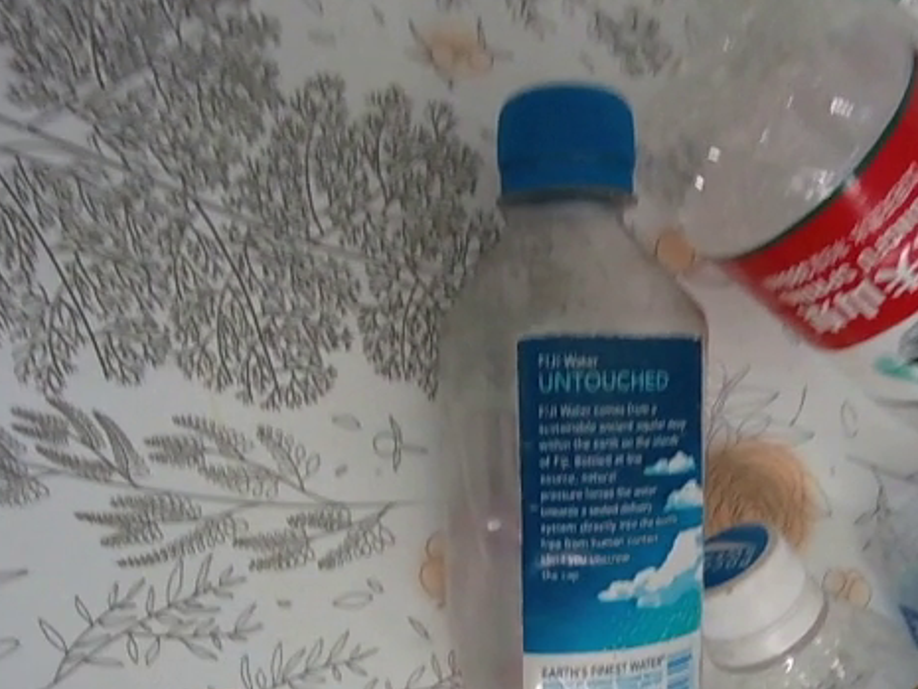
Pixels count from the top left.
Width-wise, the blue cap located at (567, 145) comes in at 2.9 centimetres.
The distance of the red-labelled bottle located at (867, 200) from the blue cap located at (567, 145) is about 6.1 centimetres.
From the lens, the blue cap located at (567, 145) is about 16.1 centimetres away.
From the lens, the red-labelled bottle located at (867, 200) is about 15.0 centimetres away.
